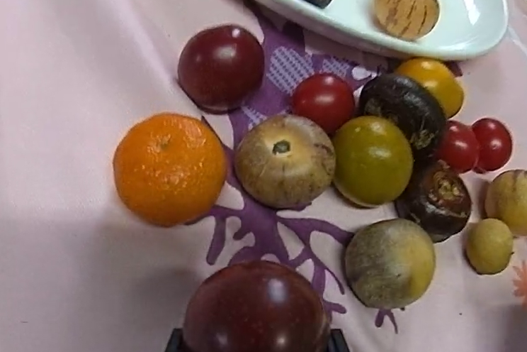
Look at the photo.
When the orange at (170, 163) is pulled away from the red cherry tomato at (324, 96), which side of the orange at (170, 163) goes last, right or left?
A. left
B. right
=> B
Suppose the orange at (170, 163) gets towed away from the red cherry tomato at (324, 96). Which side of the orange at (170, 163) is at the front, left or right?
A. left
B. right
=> A
